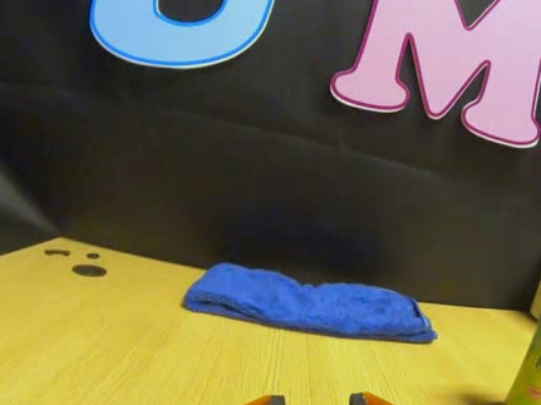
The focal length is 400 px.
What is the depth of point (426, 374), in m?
0.39
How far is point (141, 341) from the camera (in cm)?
35.3
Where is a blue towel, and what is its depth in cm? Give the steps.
Pixel: (355, 311)
Opposite edges: (193, 285), (430, 323)
Apparent size = √((430 - 193)² + (323 - 285)²) = 240 px
Actual size ≈ 32.0 cm
Distance = focal length · actual size / apparent size = 400 · 32.0 / 240 = 53.3 cm
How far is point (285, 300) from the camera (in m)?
0.53
